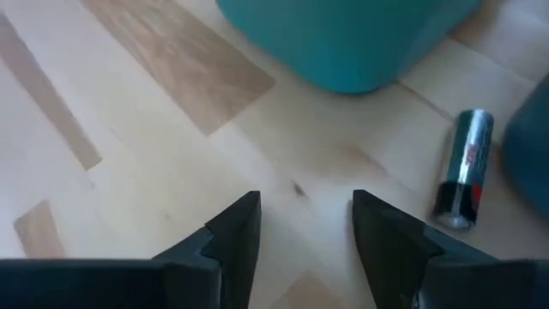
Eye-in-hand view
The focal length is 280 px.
If I wanted my jaws lined up with the silvery battery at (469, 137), how far would I slide sideways?
6.8 cm to the right, more or less.
Which horizontal and vertical shift centers the end effector on the teal plastic bin at (347, 42)?
1.5 cm to the right and 5.9 cm up to line up with the teal plastic bin at (347, 42).
